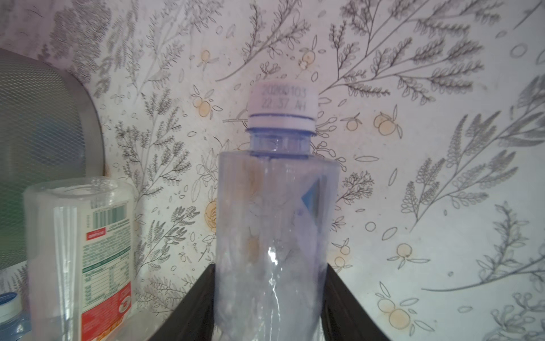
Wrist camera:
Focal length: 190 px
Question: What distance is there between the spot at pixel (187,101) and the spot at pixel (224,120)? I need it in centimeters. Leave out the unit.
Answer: 4.3

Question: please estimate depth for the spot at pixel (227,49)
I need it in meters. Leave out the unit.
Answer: 0.158

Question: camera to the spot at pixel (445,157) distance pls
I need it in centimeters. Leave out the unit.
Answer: 11.2

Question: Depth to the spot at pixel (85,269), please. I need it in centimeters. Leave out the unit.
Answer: 15.0

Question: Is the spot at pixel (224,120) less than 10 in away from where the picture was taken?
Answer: Yes.

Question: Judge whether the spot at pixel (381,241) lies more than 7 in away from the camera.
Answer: No.

